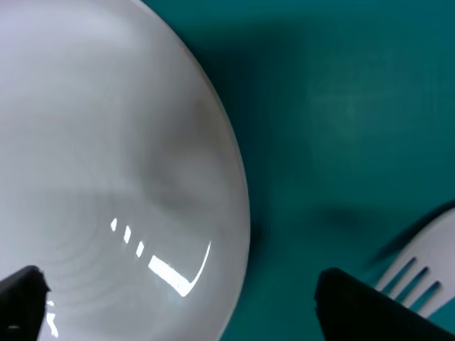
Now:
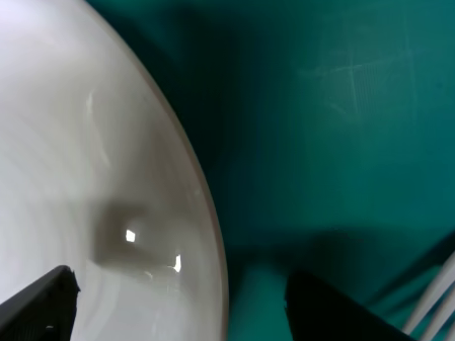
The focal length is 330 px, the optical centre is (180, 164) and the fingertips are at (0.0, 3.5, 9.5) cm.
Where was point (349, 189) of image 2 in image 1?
[342, 183]
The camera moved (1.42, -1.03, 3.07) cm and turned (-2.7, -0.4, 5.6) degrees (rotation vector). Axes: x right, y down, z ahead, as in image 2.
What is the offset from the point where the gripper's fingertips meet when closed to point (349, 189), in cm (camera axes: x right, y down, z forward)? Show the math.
Match in image 1: (342, 183)
Lens distortion: small
Corrected for the turn = (342, 183) rotated by (2.7, 0.4, -5.6) degrees = (345, 151)
Disparity in y = 151 - 189 = -38 px
Pixels from centre = 151 - 164 = -13 px
Depth = (focal length * move down - pixels from centre * move ahead) / disparity = (330 * (-1.03) - (-13) * 3.07) / (-38) = (-339.9 - (-39.91)) / (-38) = -299.99 / (-38) = 7.9 cm
Right of the camera = (x - centre x) * depth / focal length = (349 - 180) * 7.9 / 330 = 4.0 cm
Down from the camera = (y - centre y) * depth / focal length = (189 - 164) * 7.9 / 330 = 0.6 cm
Offset = (right, down, depth) - fingertips = (4.0, 0.6, 7.9) - (0.0, 3.5, 9.5) = (4.0, -2.9, -1.6) cm
Is that point where the fingertips would close? no
